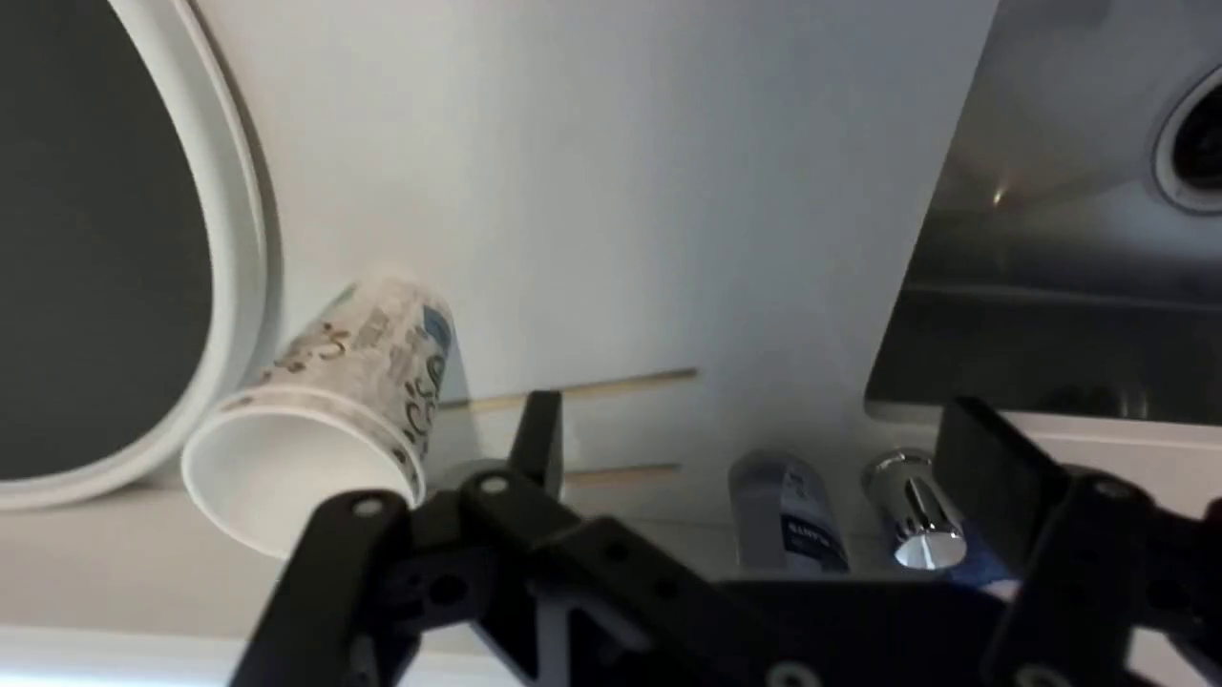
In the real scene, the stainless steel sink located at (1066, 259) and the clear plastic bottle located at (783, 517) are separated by 35.9 cm, point to point.
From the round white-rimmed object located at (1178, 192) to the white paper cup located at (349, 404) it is 59.5 cm.
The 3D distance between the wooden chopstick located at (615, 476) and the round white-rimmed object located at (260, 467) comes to 21.1 cm.
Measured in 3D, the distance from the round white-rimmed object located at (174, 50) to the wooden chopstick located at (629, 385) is 25.6 cm.
